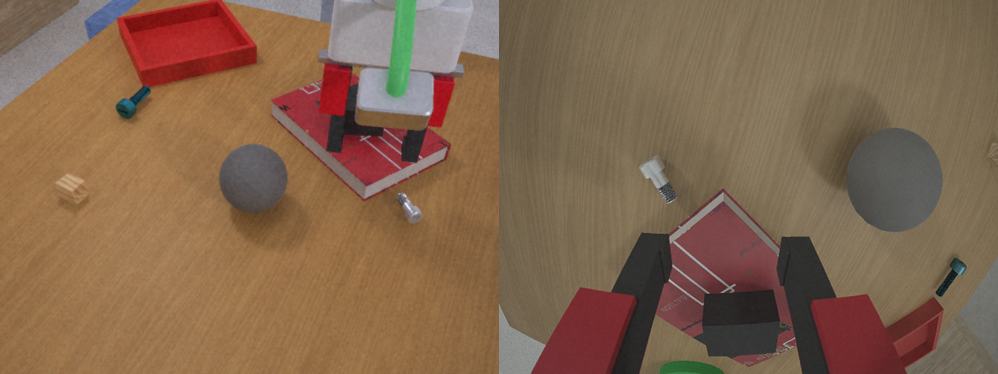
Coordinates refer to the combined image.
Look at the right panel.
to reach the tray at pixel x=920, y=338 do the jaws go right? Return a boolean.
True
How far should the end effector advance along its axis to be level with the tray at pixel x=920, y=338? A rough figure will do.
0.06 m.
